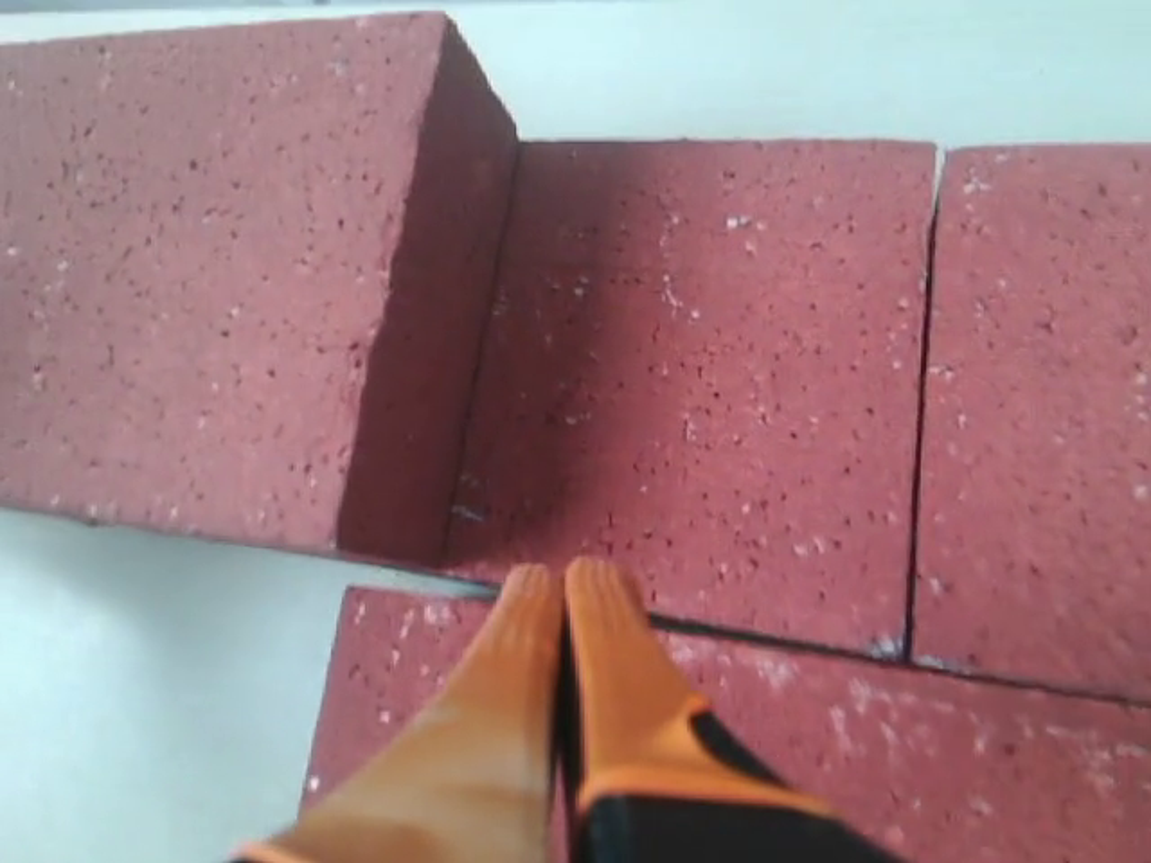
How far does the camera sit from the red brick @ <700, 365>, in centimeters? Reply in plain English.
Depth: 21.3 cm.

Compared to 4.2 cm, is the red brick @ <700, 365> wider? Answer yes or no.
Yes.

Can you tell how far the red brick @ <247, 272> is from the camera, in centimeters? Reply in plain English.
That's 19.9 cm.

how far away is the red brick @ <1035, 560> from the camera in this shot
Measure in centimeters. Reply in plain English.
The depth is 18.1 cm.

